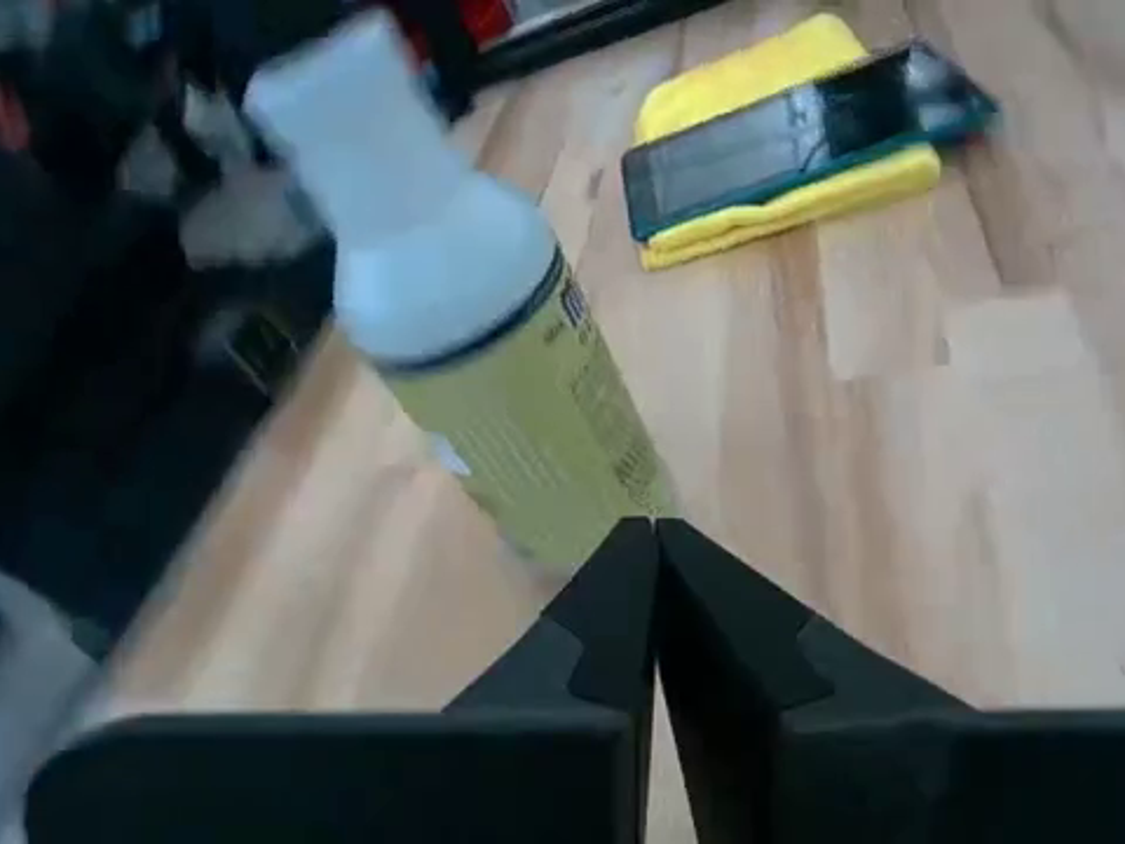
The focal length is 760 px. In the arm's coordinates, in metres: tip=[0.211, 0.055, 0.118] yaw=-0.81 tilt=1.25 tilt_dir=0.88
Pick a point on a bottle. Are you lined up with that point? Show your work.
Bottle: pixel (479, 355)
Where the gripper would land if lowered straight down: below the picture
Error right in the picture ~ -0.045 m
Error up in the picture ~ 0.088 m
Picture right, in the arm's axes = (cos(yaw), sin(yaw)) = (cos(-0.81), sin(-0.81)) = (0.689, -0.724)
Picture up, in the arm's axes = (-sin(yaw), cos(yaw)) = (0.724, 0.689)
Move = error right * picture right + error up * picture up = -0.045 * (0.689, -0.724) + 0.088 * (0.724, 0.689) = (0.033, 0.093) m
Target = tip + move = (0.211, 0.055) + (0.033, 0.093) = (0.244, 0.148) m
Distance to move = sqrt(0.033**2 + 0.093**2) = 0.099 m
Lined up (within 0.02 m)? 0.099 >= 0.02, so no
